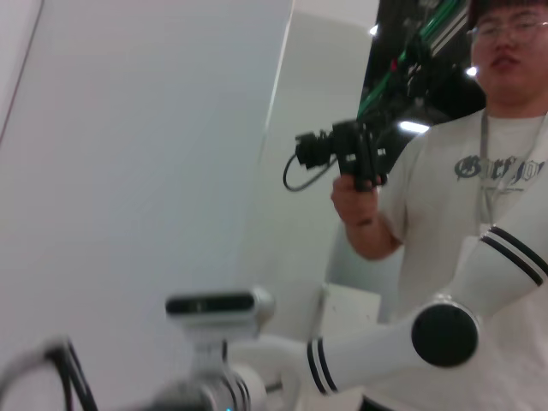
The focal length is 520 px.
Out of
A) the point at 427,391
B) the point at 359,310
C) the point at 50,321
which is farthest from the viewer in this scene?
the point at 359,310

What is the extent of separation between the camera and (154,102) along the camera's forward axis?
0.841m

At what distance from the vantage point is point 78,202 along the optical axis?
807mm

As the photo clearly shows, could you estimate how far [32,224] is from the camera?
0.796 metres

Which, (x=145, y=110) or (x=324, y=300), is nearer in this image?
(x=145, y=110)

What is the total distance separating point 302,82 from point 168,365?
1372 mm

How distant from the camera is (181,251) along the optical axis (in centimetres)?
81.2

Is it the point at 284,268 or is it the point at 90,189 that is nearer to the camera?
the point at 90,189

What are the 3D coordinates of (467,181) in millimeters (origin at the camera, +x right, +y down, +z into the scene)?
(379, -52, 1004)

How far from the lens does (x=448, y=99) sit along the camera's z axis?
47.76 inches

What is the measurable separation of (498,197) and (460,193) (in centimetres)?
7.6

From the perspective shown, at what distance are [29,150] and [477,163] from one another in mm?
791

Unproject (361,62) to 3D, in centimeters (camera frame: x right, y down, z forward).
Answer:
(35.2, -54.9, 197.8)

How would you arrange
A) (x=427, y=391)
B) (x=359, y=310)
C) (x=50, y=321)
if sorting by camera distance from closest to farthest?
(x=50, y=321), (x=427, y=391), (x=359, y=310)

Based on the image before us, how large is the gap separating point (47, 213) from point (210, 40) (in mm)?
379

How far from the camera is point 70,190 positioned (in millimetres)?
808

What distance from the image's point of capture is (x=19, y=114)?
816 millimetres

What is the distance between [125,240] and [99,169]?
0.119 m

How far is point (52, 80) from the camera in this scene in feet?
2.722

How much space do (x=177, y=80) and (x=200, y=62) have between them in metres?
0.050

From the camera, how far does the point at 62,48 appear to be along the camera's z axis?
2.749 feet

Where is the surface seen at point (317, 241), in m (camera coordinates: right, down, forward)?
(0.177, 0.120, 1.891)

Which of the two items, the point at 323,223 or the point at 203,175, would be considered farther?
the point at 323,223
